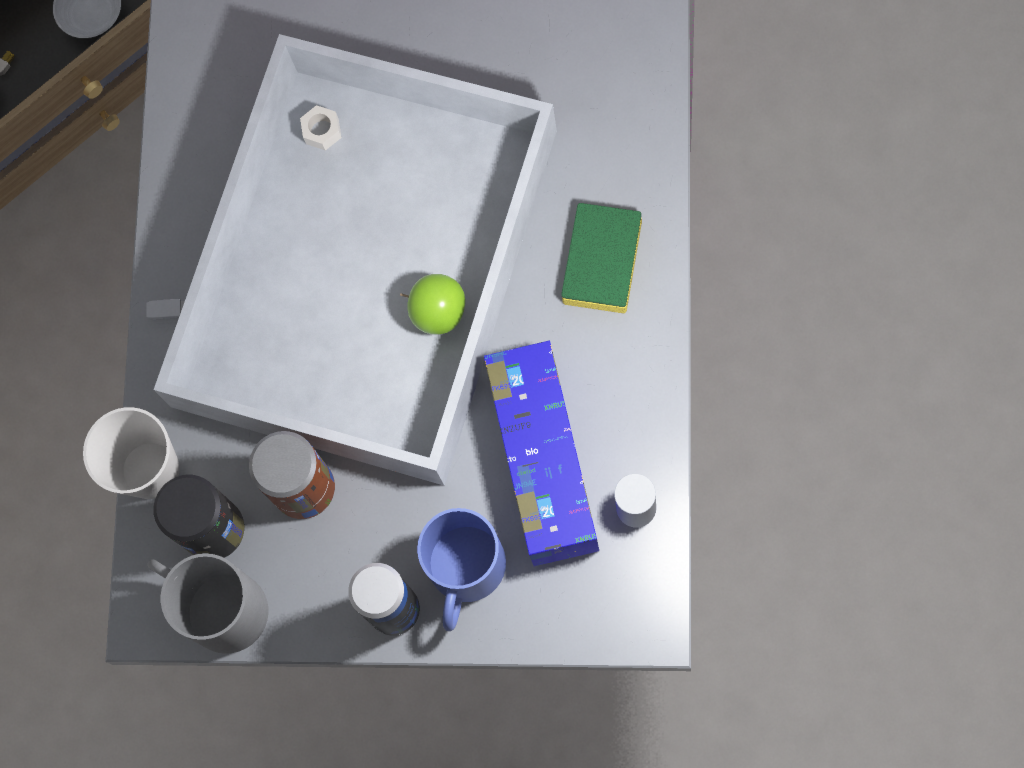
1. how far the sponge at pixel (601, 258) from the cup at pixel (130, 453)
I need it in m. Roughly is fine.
The actual distance between the sponge at pixel (601, 258) and the cup at pixel (130, 453) is close to 0.5 m.
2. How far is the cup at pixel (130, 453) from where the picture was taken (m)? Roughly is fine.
Along the camera's viewing axis, the cup at pixel (130, 453) is 2.1 m out.
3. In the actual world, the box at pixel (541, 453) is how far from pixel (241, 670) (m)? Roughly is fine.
Measured in 3D, the distance from the box at pixel (541, 453) to pixel (241, 670) is 1.1 m.
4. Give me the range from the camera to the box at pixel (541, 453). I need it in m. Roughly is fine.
Seen from the camera, the box at pixel (541, 453) lies at a depth of 2.0 m.
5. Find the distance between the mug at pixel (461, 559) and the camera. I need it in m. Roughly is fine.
The image puts the mug at pixel (461, 559) at a depth of 2.0 m.
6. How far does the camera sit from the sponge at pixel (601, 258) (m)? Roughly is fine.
By my estimate, the sponge at pixel (601, 258) is 2.1 m from the camera.
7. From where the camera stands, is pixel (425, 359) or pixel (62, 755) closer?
Comparing pixel (425, 359) with pixel (62, 755), the nearer to the camera is pixel (425, 359).
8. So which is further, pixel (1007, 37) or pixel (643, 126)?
Of pixel (1007, 37) and pixel (643, 126), the one sitting further away is pixel (1007, 37).
